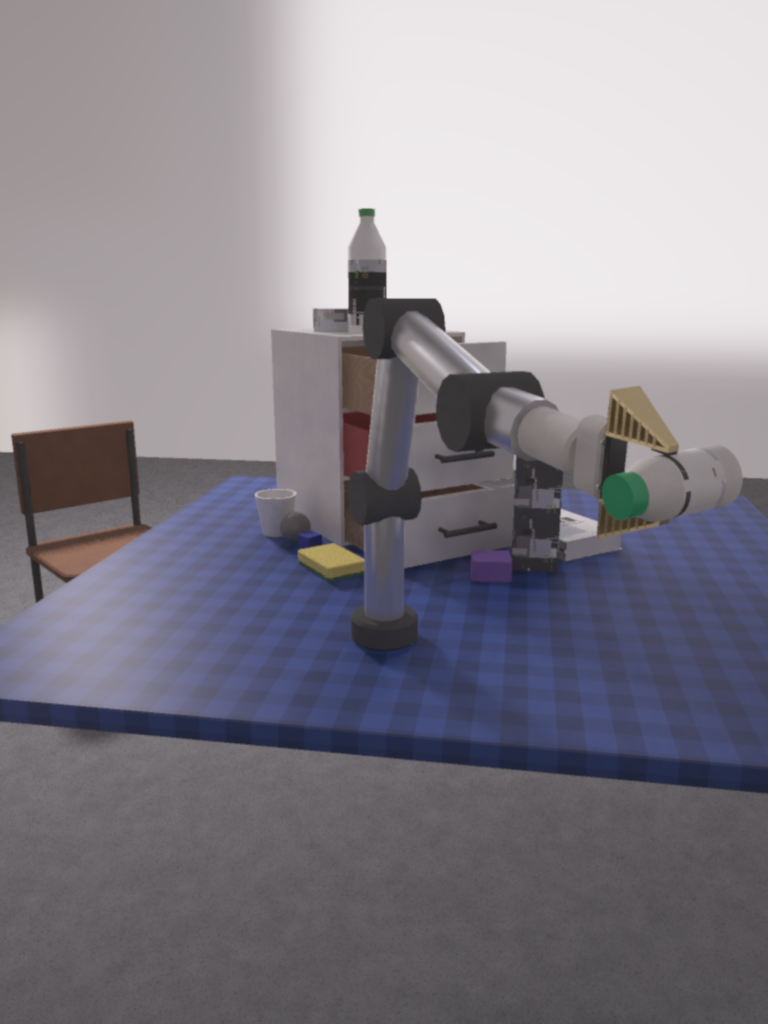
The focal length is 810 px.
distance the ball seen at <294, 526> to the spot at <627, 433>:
0.95 m.
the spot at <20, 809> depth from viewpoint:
2.12 m.
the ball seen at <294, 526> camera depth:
1.45 m.
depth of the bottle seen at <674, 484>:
0.52 m.
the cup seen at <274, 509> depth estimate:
1.49 m.
